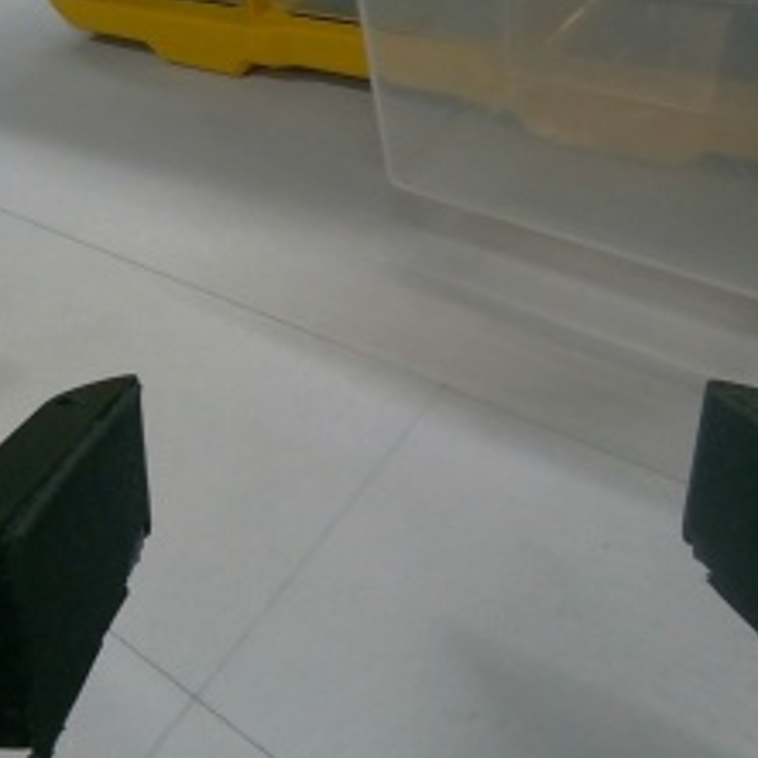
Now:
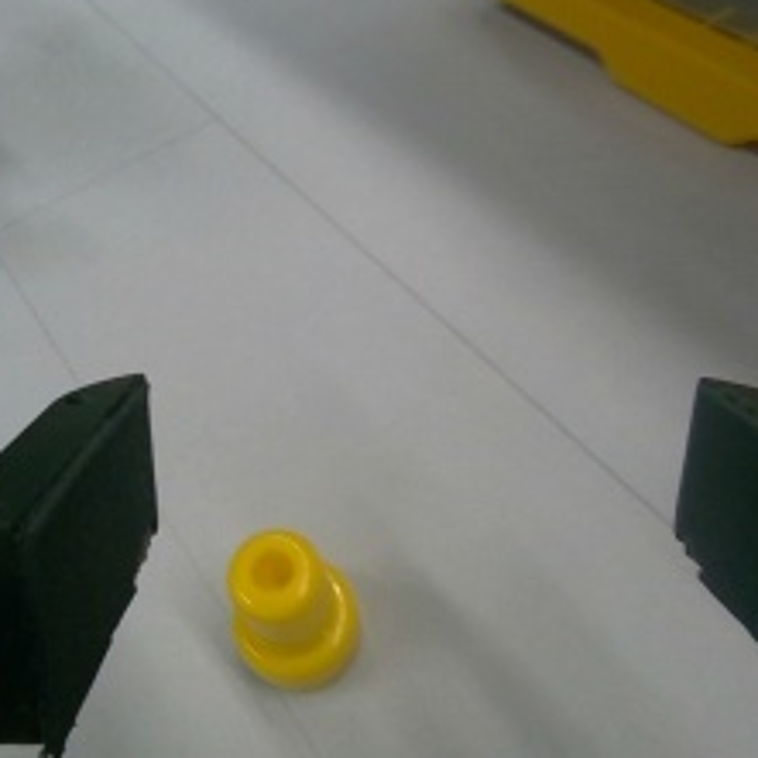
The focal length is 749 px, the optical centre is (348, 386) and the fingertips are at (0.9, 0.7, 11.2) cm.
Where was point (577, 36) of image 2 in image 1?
[132, 36]
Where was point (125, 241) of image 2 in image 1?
out of view
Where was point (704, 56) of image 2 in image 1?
[200, 18]
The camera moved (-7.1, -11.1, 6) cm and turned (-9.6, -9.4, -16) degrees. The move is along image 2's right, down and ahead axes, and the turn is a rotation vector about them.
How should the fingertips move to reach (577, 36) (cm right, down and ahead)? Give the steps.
Match in image 1: (132, 36)
Lens distortion: small
Without the rotation = (132, 36) rotated by (9.6, 9.4, 16) degrees = (373, -154)
Parallax in x = 373 - 577 = -204 px
Pixels from centre = 373 - 348 = 25 px
Depth = (focal length * move right - pixels from centre * move ahead) / parallax = (749 * (-7.1) - 25 * 6) / (-204) = (-5317.9 - 150) / (-204) = -5467.9 / (-204) = 26.8 cm
Right of the camera: about 8.3 cm
Down from the camera: about -12.7 cm
Offset = (right, down, depth) - fingertips = (8.3, -12.7, 26.8) - (0.9, 0.7, 11.2) = (7.4, -13.4, 15.6) cm
Between the fingers? no
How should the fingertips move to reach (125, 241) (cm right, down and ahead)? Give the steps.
Match in image 1: out of view, so can't triangulate
Depth by eye: about 24.3 cm
Right of the camera = (x - centre x) * depth / focal length = (125 - 348) * 24.3 / 749 = -7.2 cm
Down from the camera = (y - centre y) * depth / focal length = (241 - 386) * 24.3 / 749 = -4.7 cm
Offset = (right, down, depth) - fingertips = (-7.2, -4.7, 24.3) - (0.9, 0.7, 11.2) = (-8.1, -5.4, 13.1) cm
Between the fingers? no
